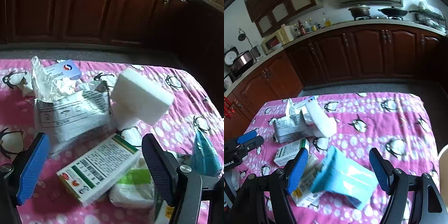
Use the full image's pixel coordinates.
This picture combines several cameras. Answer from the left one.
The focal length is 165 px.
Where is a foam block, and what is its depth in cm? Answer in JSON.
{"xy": [142, 96], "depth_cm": 22.5}
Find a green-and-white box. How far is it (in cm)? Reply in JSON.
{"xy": [99, 169], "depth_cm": 18.4}
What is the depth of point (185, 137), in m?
0.288
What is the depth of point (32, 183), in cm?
7.8
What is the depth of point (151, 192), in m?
0.177
